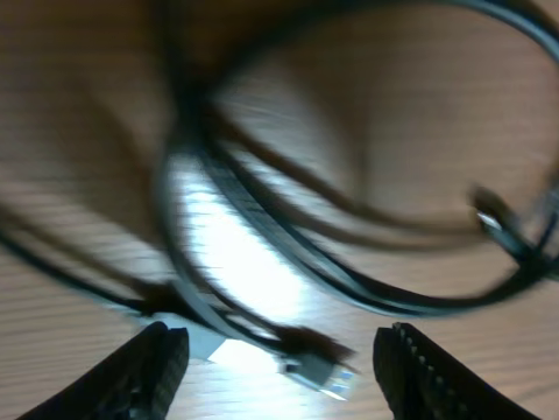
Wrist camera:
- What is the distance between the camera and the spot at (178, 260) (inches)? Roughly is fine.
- Roughly 4 in from the viewpoint.
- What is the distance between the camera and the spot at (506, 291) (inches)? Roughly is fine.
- Roughly 6 in from the viewpoint.
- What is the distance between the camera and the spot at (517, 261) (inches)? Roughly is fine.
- Roughly 5 in from the viewpoint.
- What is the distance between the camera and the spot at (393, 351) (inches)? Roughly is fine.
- Roughly 3 in from the viewpoint.
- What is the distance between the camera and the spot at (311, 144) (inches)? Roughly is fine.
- Roughly 4 in from the viewpoint.
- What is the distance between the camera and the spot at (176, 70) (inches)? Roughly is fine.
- Roughly 3 in from the viewpoint.
